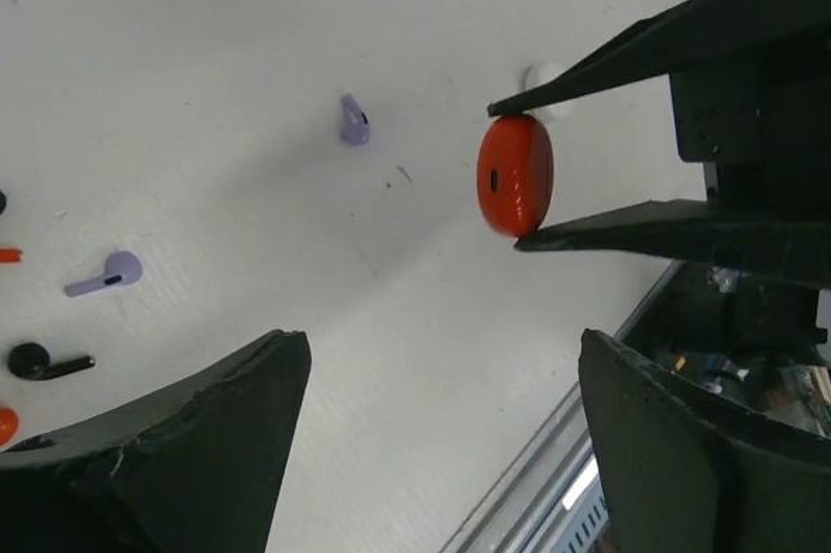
Looking at the image, how far left or right of the fingertips is the black earbud at x=28, y=359?
Looks like 18.2 cm to the left.
With 6 cm more along my pointing direction, would I still be short of the black earbud at x=28, y=359? (yes/no)
No
Quick one: is the purple earbud at x=357, y=130 leftward of the tool tip? (yes/no)
Yes
If the end effector travels 37 cm straight along where it's pointed, does it stop short of the purple earbud at x=357, y=130? (yes/no)
No
